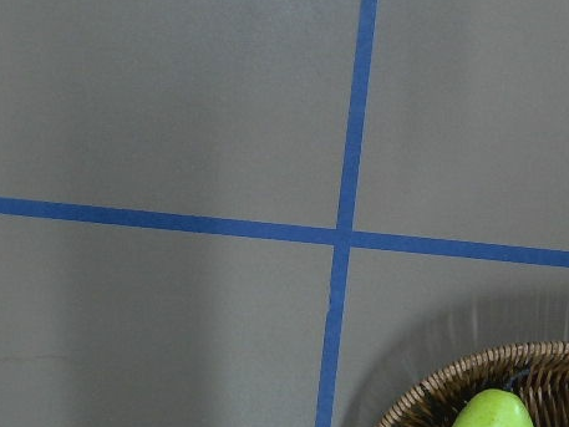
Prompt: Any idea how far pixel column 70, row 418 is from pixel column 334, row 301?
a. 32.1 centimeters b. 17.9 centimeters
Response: b. 17.9 centimeters

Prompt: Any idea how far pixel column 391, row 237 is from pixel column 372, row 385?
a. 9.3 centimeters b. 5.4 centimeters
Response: a. 9.3 centimeters

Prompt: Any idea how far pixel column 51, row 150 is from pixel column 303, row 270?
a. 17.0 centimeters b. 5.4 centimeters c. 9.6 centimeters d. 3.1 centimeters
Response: a. 17.0 centimeters

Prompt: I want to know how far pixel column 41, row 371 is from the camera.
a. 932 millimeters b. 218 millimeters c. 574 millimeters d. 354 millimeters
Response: d. 354 millimeters

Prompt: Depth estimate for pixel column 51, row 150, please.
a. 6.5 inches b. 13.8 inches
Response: b. 13.8 inches

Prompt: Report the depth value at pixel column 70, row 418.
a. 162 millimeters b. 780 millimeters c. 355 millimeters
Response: c. 355 millimeters

